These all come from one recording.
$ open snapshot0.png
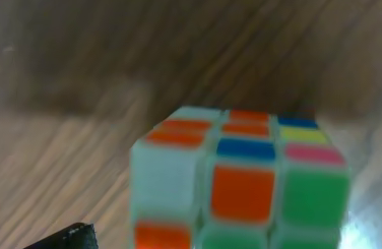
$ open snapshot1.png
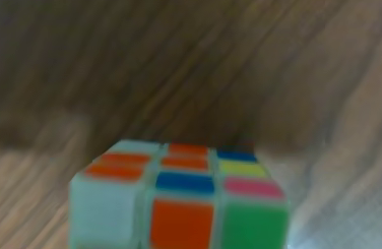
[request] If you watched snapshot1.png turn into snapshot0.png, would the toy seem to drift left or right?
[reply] right
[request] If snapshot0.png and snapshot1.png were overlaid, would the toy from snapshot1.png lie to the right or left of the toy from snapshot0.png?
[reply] left
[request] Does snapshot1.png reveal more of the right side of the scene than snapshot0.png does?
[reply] yes
